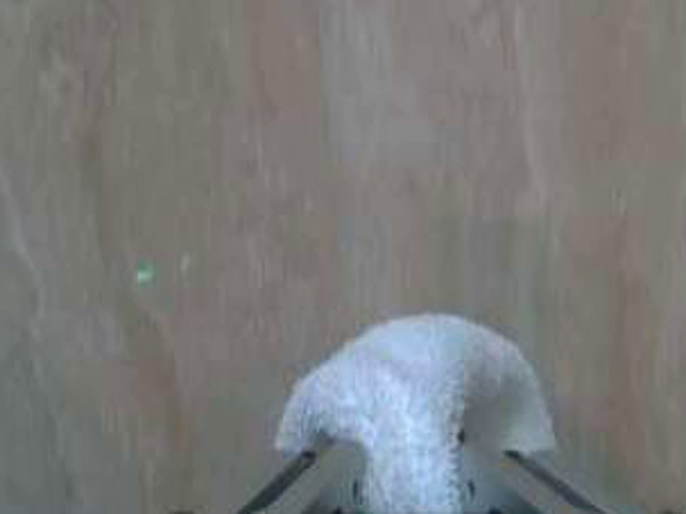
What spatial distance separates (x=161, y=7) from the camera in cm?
26.5

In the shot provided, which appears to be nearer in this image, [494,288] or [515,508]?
[515,508]

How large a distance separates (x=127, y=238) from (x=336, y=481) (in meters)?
0.170

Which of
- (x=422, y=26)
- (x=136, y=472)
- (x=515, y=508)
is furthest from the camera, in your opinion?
(x=136, y=472)

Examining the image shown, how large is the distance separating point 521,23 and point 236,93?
0.351 ft

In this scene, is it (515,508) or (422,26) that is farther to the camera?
(422,26)

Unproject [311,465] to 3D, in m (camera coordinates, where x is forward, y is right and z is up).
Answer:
(0.158, -0.007, -0.032)

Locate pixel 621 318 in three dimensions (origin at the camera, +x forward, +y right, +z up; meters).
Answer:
(0.301, 0.114, -0.018)

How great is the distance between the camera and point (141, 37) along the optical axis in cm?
26.9

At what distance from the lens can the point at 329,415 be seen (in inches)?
7.07

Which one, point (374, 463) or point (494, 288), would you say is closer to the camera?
point (374, 463)

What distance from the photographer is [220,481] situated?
0.332 metres

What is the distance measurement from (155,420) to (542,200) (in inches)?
6.95

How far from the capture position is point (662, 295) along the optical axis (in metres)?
0.298

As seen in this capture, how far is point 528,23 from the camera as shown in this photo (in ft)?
0.864

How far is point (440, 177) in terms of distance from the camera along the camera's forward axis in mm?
284

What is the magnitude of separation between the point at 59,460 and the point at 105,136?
118 mm

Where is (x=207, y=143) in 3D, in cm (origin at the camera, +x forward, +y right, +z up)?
(28.1, -5.2, 3.3)

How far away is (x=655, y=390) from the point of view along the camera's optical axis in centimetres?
31.2

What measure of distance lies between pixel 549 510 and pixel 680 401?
0.203m

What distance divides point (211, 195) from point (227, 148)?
0.016 metres

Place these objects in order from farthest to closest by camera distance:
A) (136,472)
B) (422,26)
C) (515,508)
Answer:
(136,472)
(422,26)
(515,508)

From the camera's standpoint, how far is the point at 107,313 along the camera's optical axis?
0.307 metres
